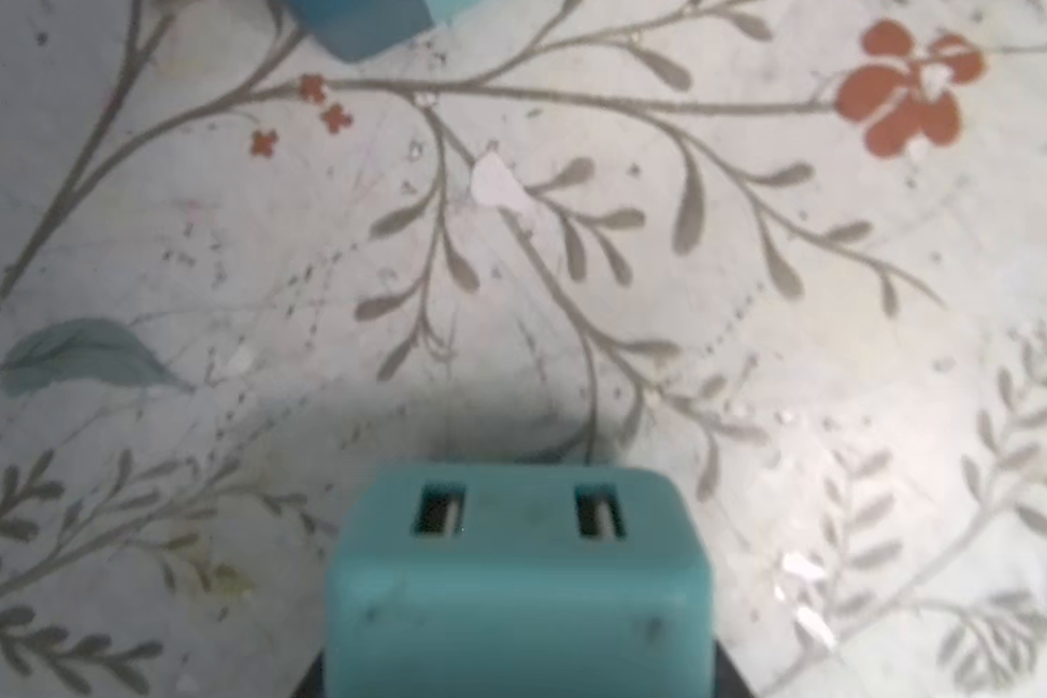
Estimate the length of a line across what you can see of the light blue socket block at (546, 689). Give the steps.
Actual size ≈ 3.9 cm
Endpoints: (325, 689), (713, 689)
Size in pixels = 713 − 325 = 388 px
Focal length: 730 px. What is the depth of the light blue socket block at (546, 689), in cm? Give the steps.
Distance from the camera = focal length × actual size ÷ size in pixels = 730 × 3.9 ÷ 388 = 7.3 cm
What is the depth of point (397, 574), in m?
0.07
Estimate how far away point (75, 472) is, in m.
0.10
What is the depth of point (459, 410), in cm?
10.3
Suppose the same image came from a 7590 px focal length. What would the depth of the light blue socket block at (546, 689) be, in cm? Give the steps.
Distance from the camera = focal length × actual size ÷ size in pixels = 7590 × 3.9 ÷ 388 = 76.3 cm
